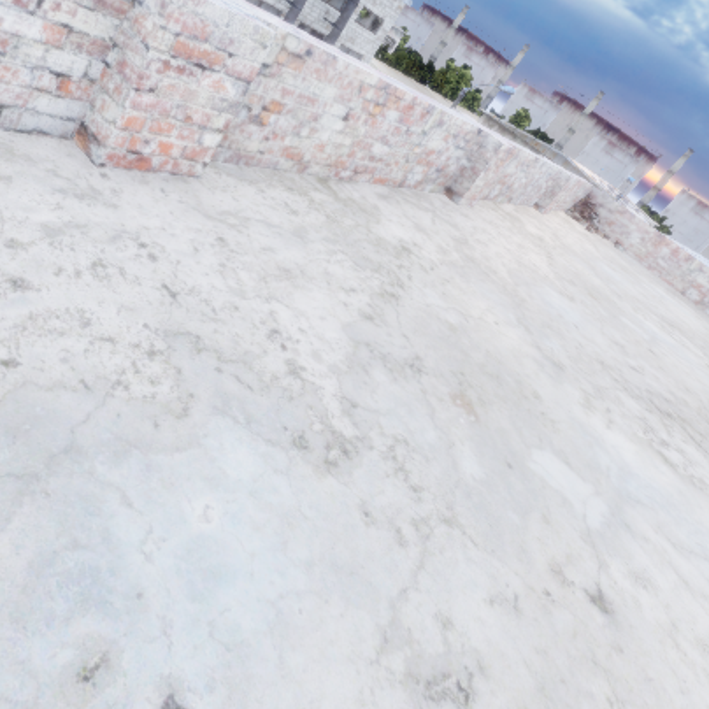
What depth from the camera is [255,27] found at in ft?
7.32

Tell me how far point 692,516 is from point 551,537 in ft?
4.64

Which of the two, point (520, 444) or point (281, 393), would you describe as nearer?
point (281, 393)

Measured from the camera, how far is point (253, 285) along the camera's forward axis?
2266 millimetres

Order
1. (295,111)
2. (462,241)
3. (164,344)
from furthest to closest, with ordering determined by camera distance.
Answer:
(462,241) → (295,111) → (164,344)

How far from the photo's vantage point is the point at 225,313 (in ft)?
6.59

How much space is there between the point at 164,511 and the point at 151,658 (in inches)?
11.8

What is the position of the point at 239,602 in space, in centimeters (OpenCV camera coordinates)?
(-25, 51, 128)

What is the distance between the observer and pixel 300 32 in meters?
2.98

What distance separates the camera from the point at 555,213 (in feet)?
37.3

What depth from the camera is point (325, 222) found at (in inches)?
130

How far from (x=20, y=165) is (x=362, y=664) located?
6.29 feet

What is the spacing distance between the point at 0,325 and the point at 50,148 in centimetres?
109

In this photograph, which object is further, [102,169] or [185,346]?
[102,169]

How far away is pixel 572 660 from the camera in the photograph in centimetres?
178

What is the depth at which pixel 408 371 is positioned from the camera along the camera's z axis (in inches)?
98.2

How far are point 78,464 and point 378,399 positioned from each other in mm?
1156

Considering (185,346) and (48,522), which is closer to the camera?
(48,522)

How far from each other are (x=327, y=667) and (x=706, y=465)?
3581mm

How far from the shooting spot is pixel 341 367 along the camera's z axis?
7.21 ft

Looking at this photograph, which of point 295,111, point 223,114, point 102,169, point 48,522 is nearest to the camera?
point 48,522

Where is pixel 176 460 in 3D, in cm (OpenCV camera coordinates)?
(-44, 25, 143)

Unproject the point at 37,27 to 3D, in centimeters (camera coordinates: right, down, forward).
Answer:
(-113, -116, 181)
